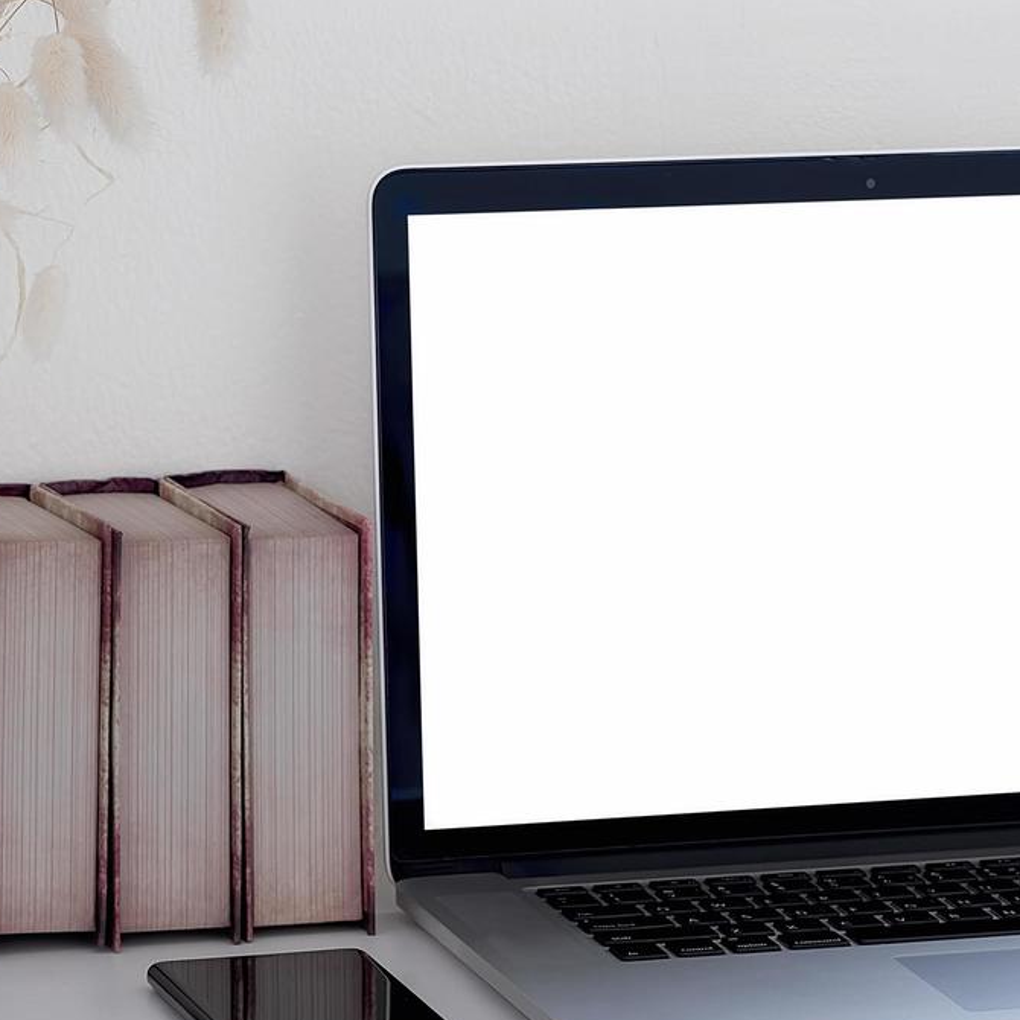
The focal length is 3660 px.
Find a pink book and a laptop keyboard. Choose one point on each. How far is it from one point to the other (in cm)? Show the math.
Pink book: at (22, 705), depth ≈ 119.7 cm
Laptop keyboard: at (964, 898), depth ≈ 120.7 cm
Difference in the image plane ≈ 31.5 cm
Depth difference = 120.7 − 119.7 = 1.0 cm
Distance = √(difference in the image plane² + depth difference²) = √(31.5² + 1.0²) = 31.5 cm
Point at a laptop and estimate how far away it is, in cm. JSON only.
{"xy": [902, 611], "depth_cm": 126.9}
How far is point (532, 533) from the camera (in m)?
1.24
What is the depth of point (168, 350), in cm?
129.8
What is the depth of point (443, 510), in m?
1.23
